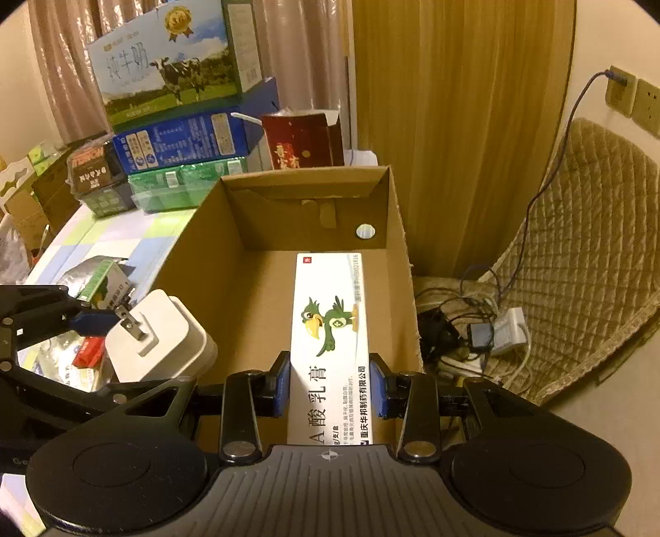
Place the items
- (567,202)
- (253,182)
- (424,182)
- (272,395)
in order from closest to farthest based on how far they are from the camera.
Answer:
(272,395)
(253,182)
(567,202)
(424,182)

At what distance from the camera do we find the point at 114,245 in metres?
0.503

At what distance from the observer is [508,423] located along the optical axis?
0.198ft

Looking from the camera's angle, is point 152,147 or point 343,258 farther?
point 152,147

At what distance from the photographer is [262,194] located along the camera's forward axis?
0.366m

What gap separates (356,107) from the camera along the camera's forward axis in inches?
22.51

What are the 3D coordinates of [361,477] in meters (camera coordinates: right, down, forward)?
(0.006, 0.035, 0.049)

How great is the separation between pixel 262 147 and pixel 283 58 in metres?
1.023

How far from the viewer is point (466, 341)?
0.659 metres

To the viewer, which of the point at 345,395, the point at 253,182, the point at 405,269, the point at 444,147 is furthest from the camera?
the point at 444,147

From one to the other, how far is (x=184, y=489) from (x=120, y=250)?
1.939ft

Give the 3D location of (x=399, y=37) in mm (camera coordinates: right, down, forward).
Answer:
(135, -477, 442)

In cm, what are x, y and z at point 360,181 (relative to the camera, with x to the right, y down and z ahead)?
(3.7, -12.1, 34.5)

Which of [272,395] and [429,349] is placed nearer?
[272,395]

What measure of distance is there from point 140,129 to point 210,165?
155 millimetres

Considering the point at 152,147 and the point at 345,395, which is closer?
the point at 345,395

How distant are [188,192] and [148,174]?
0.304ft

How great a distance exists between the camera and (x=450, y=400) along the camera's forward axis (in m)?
0.084

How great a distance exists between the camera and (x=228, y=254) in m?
0.390

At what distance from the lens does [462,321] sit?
697mm

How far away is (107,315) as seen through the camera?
0.536ft

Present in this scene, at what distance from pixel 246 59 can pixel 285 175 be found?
22.8 cm

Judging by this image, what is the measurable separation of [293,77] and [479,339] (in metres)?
1.314
